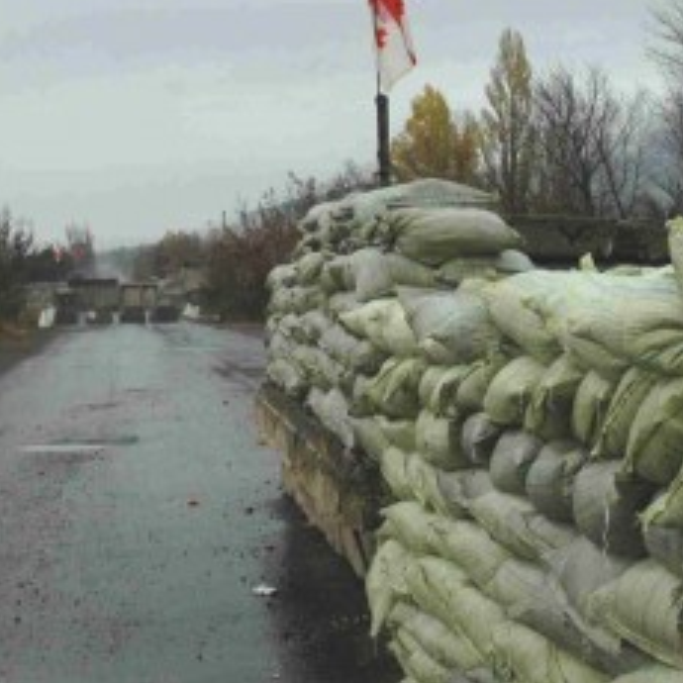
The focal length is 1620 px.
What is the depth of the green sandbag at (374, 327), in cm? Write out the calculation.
Edge pixels: (343, 311), (417, 351)
Physical span ≈ 34.6 cm
Span in the image = √((417 − 343)² + (351 − 311)²) = 84 px
Distance from the camera = focal length × physical span ÷ span in the image = 1620 × 34.6 ÷ 84 = 667.3 cm
